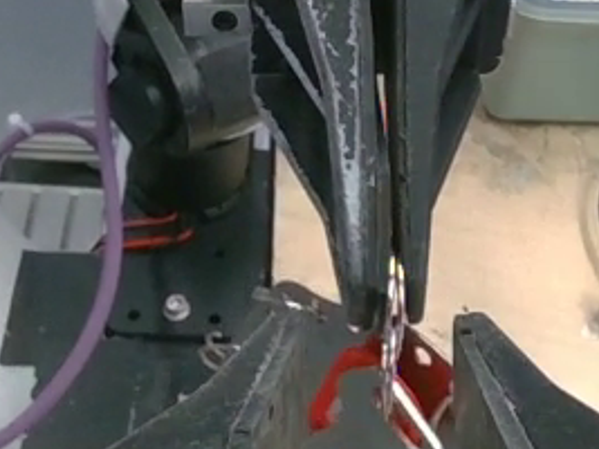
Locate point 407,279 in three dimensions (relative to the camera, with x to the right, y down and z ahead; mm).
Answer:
(19, 9, 173)

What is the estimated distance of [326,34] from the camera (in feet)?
0.57

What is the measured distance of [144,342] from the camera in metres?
0.50

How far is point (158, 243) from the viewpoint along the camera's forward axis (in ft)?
1.74

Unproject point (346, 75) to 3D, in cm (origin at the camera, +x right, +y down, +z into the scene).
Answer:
(0.9, -2.7, 17.3)

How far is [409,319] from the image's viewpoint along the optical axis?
0.18 metres

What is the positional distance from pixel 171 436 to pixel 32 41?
565mm

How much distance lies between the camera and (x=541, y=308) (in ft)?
1.78

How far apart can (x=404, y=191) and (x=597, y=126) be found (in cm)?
49.2

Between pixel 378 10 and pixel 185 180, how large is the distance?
342 mm

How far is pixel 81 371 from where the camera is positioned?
0.48 m

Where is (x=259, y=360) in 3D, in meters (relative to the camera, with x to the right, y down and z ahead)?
(-0.004, 0.015, 0.115)

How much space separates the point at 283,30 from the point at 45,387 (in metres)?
0.32

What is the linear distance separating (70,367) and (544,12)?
30.6cm

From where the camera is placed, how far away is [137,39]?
1.453 feet

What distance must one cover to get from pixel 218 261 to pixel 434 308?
0.12 meters

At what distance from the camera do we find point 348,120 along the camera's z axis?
173 millimetres

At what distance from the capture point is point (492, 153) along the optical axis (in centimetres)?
60.6
